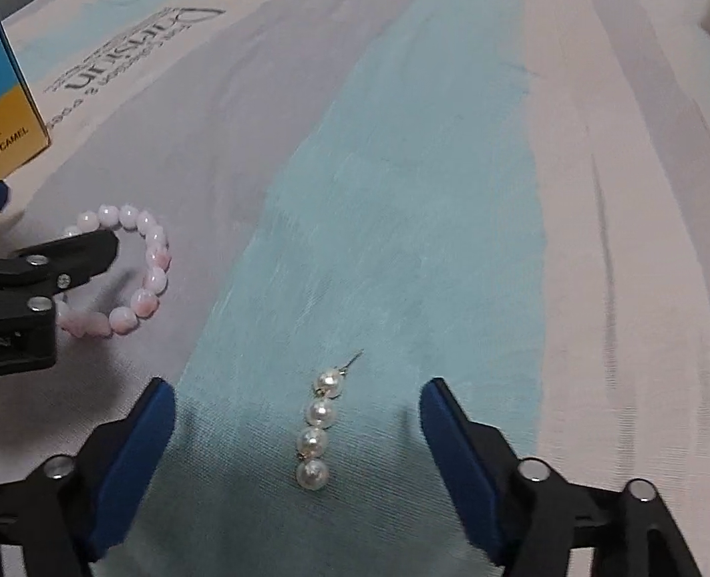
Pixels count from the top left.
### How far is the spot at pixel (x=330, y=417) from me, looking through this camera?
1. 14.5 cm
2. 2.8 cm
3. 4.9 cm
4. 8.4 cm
1

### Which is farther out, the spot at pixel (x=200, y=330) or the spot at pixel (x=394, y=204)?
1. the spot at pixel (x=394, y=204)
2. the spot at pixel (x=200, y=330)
1

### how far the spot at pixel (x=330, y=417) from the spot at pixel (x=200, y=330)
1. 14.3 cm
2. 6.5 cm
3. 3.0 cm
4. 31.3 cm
2

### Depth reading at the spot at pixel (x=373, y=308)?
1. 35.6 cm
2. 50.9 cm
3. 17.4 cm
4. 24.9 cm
3

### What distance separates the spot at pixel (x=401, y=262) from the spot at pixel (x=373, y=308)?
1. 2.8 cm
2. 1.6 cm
1

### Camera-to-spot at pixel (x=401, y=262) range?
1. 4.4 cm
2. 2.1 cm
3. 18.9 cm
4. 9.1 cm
3

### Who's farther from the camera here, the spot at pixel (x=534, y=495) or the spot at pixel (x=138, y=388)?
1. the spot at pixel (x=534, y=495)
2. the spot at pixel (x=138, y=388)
2

